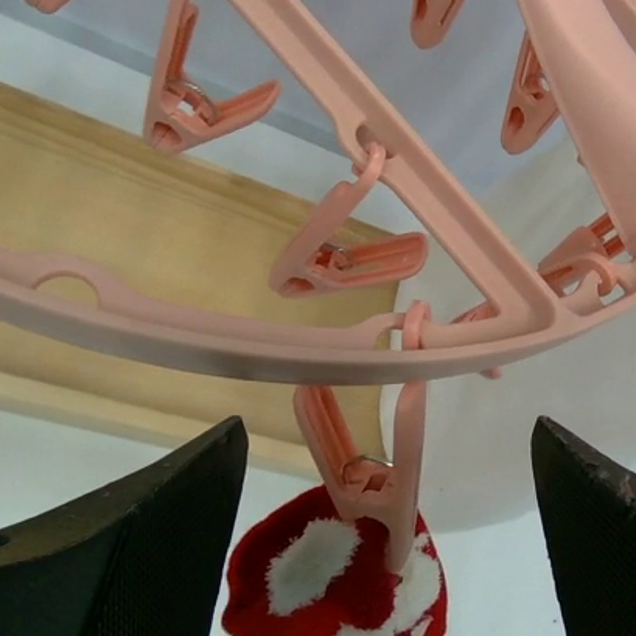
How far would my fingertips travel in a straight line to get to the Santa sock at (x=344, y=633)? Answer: Close to 47 mm.
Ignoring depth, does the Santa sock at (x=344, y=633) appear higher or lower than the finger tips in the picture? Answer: The Santa sock at (x=344, y=633) is lower in the picture.
